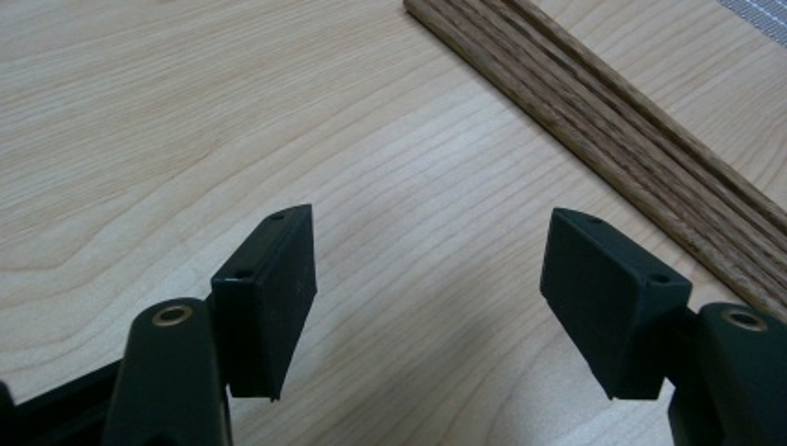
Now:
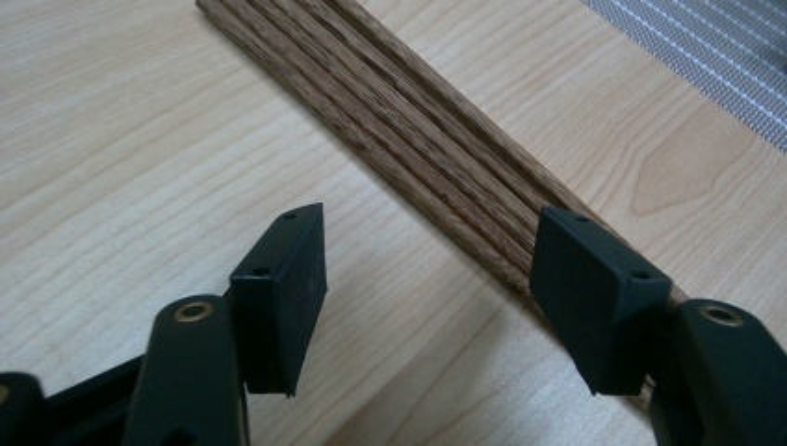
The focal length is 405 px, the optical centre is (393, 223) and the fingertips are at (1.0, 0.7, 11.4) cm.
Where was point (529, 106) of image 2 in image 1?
[690, 100]
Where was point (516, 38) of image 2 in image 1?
[673, 41]
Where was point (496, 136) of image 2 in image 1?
[666, 122]
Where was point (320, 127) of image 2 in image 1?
[511, 106]
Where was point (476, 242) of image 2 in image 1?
[657, 205]
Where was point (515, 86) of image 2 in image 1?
[675, 82]
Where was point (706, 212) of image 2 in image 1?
out of view
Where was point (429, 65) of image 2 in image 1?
[603, 61]
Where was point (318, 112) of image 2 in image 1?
[513, 93]
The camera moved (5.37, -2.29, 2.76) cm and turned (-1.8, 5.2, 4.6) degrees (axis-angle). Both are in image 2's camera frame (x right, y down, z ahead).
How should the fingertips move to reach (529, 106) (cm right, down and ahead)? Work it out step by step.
Match in image 1: (690, 100)
Lens distortion: small
Corrected for the turn = (690, 100) rotated by (1.8, -5.2, -4.6) degrees = (629, 73)
Shift in x = 629 - 529 = 100 px
Pixels from centre = 629 - 393 = 236 px
Depth = (focal length × move right - pixels from centre × move ahead) / shift = (405 × 5.37 - 236 × 2.76) / 100 = (2174.85 - 651.36) / 100 = 1523.49 / 100 = 15.2 cm
Right of the camera = (x - centre x) × depth / focal length = (529 - 393) × 15.2 / 405 = 5.1 cm
Down from the camera = (y - centre y) × depth / focal length = (106 - 223) × 15.2 / 405 = -4.4 cm
From the fingertips = (right, down, depth) - fingertips = (5.1, -4.4, 15.2) - (1.0, 0.7, 11.4) = (4.1, -5.1, 3.8) cm
Between the fingers? no
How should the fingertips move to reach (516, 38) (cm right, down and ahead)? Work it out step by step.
Match in image 1: (673, 41)
Lens distortion: small
Corrected for the turn = (673, 41) rotated by (1.8, -5.2, -4.6) degrees = (610, 16)
Shift in x = 610 - 516 = 94 px
Pixels from centre = 610 - 393 = 217 px
Depth = (focal length × move right - pixels from centre × move ahead) / shift = (405 × 5.37 - 217 × 2.76) / 94 = (2174.85 - 598.92) / 94 = 1575.93 / 94 = 16.8 cm
Right of the camera = (x - centre x) × depth / focal length = (516 - 393) × 16.8 / 405 = 5.1 cm
Down from the camera = (y - centre y) × depth / focal length = (38 - 223) × 16.8 / 405 = -7.7 cm
From the fingertips = (right, down, depth) - fingertips = (5.1, -7.7, 16.8) - (1.0, 0.7, 11.4) = (4.1, -8.4, 5.4) cm
Between the fingers? no
